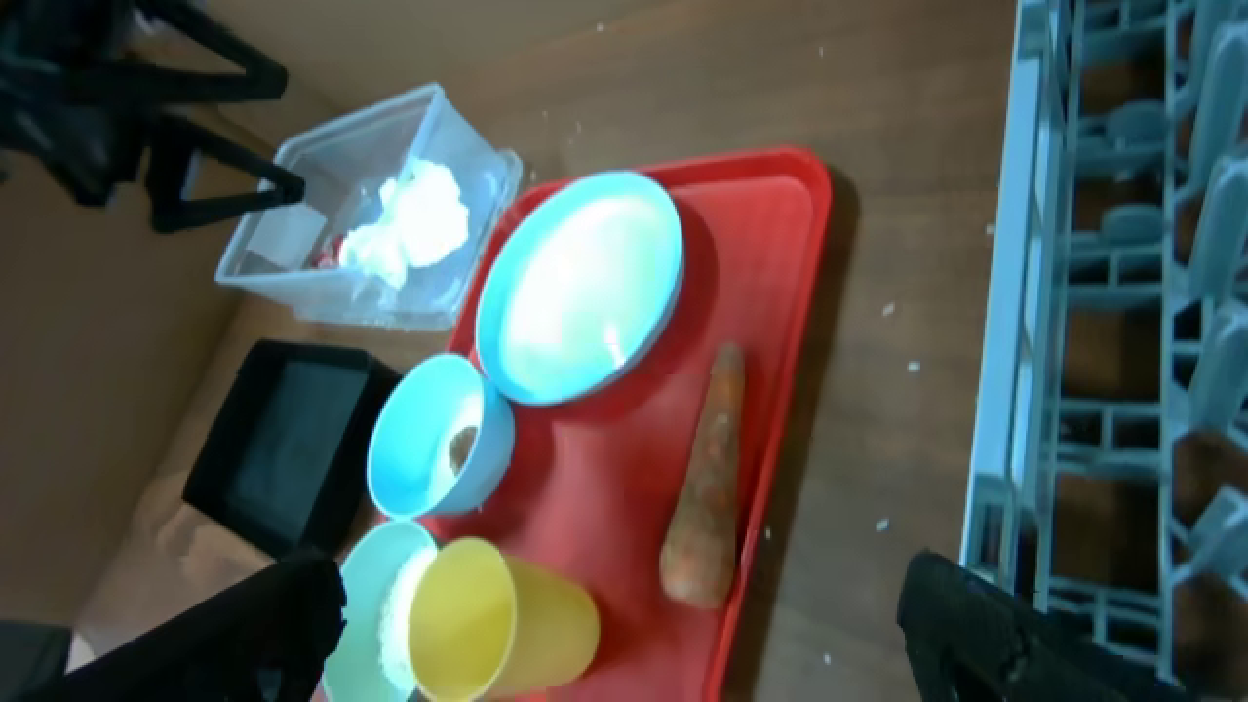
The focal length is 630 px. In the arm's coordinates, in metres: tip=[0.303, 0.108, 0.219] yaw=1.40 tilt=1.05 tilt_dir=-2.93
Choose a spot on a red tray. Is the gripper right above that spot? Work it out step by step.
Red tray: pixel (574, 515)
Going straight down, the gripper lands at: (915, 658)
Error right in the picture ≈ -0.183 m
Error up in the picture ≈ 0.085 m
Picture right, in the arm's axes = (cos(yaw), sin(yaw)) = (cos(1.40), sin(1.40)) = (0.170, 0.985)
Picture up, in the arm's axes = (-sin(yaw), cos(yaw)) = (-0.985, 0.170)
Move = error right * picture right + error up * picture up = -0.183 * (0.170, 0.985) + 0.085 * (-0.985, 0.170) = (-0.115, -0.166) m
Target = tip + move = (0.303, 0.108) + (-0.115, -0.166) = (0.188, -0.058) m
Distance to move = sqrt((-0.115)^2 + (-0.166)^2) = 0.202 m
Lined up (within 0.02 m)? 0.202 >= 0.02, so no
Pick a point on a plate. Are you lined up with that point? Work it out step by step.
Plate: pixel (582, 283)
Going straight down, the gripper lands at: (915, 658)
Error right in the picture ≈ -0.181 m
Error up in the picture ≈ 0.258 m
Picture right, in the arm's axes = (cos(yaw), sin(yaw)) = (cos(1.40), sin(1.40)) = (0.170, 0.985)
Picture up, in the arm's axes = (-sin(yaw), cos(yaw)) = (-0.985, 0.170)
Move = error right * picture right + error up * picture up = -0.181 * (0.170, 0.985) + 0.258 * (-0.985, 0.170) = (-0.285, -0.134) m
Target = tip + move = (0.303, 0.108) + (-0.285, -0.134) = (0.018, -0.026) m
Distance to move = sqrt((-0.285)^2 + (-0.134)^2) = 0.315 m
Lined up (within 0.02 m)? 0.315 >= 0.02, so no
